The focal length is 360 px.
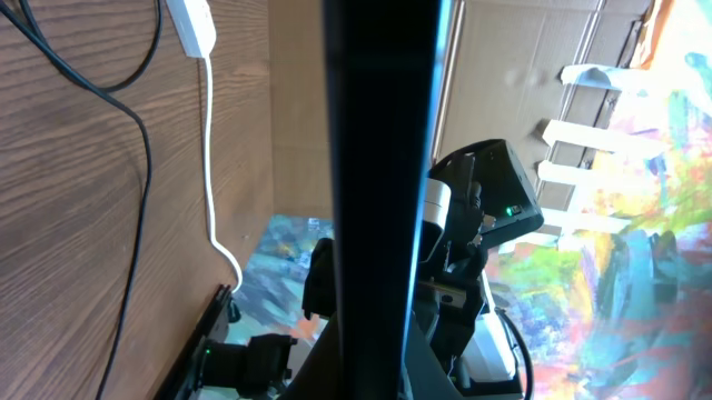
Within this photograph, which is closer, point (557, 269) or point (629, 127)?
point (629, 127)

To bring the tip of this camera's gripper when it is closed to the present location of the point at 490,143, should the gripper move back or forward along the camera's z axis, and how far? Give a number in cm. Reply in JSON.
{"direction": "forward", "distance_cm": 15.7}

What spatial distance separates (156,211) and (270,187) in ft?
1.817

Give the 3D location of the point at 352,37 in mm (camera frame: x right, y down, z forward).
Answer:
(-1, -17, 38)

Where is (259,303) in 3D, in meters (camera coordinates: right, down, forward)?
(-0.330, 0.350, 1.224)

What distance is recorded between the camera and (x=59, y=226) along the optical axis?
299 millimetres

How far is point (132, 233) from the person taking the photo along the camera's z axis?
1.306 ft

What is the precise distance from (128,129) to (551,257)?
115.6 centimetres

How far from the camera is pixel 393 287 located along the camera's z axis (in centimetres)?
5.6

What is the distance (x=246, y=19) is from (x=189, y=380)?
634 mm

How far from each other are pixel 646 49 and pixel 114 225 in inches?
43.17

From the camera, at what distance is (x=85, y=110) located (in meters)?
0.315

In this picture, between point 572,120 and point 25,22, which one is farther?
point 572,120

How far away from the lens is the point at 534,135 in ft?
3.052

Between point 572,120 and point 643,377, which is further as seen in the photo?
point 643,377

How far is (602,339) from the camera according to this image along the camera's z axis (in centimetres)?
126.3

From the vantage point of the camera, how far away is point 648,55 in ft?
2.739

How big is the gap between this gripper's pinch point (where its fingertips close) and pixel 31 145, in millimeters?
308

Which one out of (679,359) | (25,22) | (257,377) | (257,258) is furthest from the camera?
(679,359)

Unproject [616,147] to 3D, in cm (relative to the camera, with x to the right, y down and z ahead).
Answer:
(68.8, -14.2, 94.9)

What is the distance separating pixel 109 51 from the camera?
340mm

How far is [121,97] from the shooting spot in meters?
0.361

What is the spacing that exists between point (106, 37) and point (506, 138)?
86.8 centimetres

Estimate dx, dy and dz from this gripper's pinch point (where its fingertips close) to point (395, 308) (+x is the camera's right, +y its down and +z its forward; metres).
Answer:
(0.007, -0.016, -0.037)

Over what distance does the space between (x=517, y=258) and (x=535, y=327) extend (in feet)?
1.041

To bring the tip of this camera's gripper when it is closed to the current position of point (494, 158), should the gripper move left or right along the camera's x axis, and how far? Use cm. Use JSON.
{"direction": "right", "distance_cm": 9.3}

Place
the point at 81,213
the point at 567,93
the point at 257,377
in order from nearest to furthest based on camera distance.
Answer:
the point at 81,213
the point at 257,377
the point at 567,93
